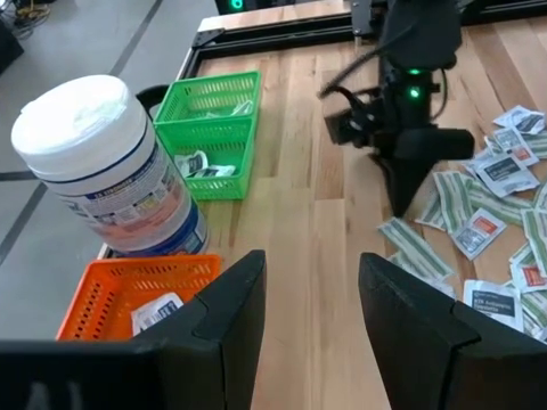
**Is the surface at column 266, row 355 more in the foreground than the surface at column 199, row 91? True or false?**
true

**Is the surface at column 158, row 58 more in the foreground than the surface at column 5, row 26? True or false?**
true

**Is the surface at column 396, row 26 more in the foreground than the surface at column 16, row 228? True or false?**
true

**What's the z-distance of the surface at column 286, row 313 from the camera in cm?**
39.2 cm

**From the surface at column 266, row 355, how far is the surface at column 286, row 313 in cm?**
4.8 cm

